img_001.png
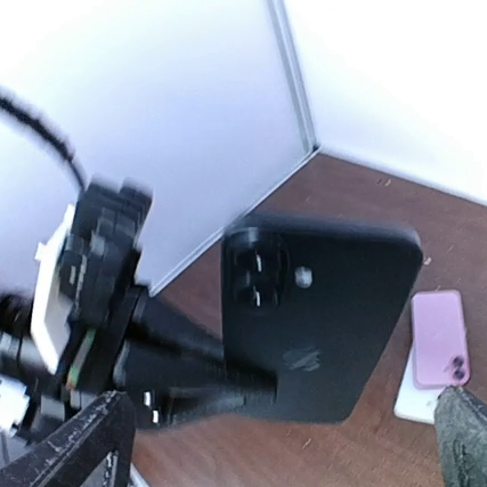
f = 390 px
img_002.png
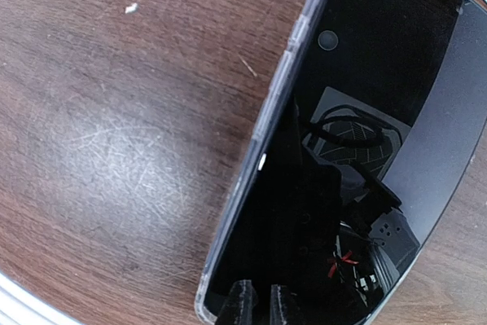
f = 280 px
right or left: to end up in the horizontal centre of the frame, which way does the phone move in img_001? left
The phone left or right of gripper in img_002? right
